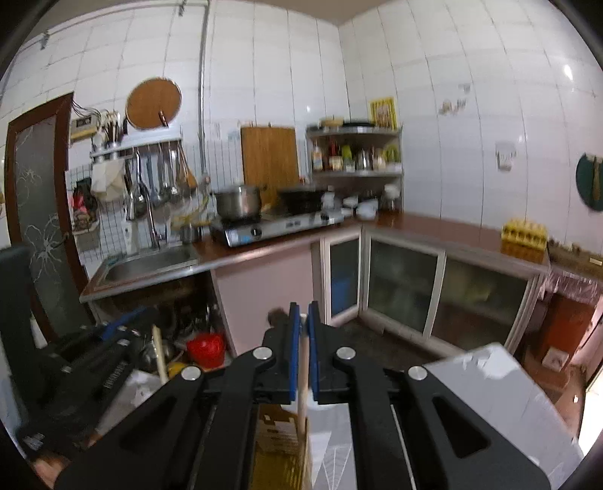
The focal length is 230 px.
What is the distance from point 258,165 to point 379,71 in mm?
1333

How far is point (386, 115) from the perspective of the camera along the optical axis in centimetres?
157.8

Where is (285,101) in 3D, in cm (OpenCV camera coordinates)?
(-12.5, -110.8, 150.7)

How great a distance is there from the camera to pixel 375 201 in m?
1.72

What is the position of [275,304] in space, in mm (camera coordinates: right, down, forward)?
(-144, 303, 1206)

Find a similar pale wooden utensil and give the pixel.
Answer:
(302, 377)

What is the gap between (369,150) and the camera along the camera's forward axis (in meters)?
1.66

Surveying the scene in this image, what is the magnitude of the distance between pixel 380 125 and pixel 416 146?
0.38 m

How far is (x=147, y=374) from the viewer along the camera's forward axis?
1.034 ft

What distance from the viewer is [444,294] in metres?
1.02

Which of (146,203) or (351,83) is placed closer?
(146,203)

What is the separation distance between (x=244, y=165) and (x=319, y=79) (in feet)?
3.48

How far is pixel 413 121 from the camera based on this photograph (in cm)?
140.2

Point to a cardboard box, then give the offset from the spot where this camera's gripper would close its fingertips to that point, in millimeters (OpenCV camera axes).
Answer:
(279,434), offset (-24, 147, 44)

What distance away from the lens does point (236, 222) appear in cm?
115.7

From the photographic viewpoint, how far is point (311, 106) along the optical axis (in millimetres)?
1639

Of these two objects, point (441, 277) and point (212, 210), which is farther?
point (212, 210)

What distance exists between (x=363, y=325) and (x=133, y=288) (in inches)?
56.33

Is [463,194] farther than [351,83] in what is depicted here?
No
